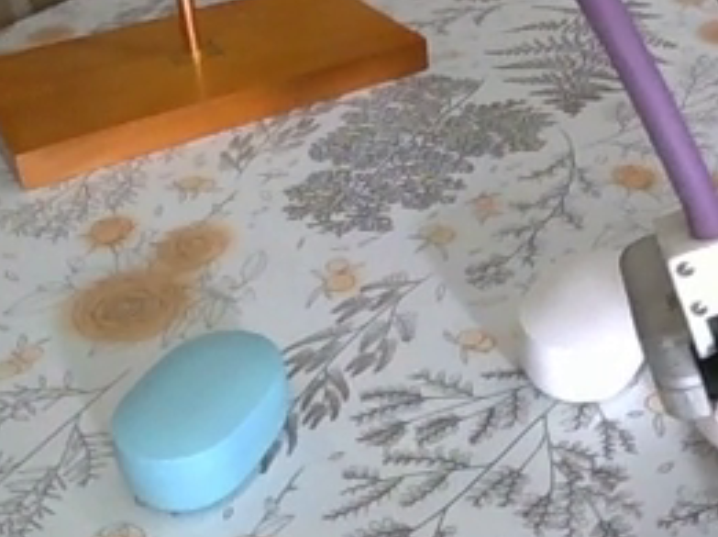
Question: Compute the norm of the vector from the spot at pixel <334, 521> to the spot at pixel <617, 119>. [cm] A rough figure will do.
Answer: 27cm.

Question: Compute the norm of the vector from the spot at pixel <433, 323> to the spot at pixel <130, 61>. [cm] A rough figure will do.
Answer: 26cm.

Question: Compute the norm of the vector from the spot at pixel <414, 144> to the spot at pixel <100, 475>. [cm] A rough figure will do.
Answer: 22cm.

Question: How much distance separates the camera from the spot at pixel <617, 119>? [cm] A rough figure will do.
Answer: 50cm.

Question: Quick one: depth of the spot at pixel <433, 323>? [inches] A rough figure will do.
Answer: 15in.

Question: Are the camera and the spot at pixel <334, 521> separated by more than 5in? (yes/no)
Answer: Yes.

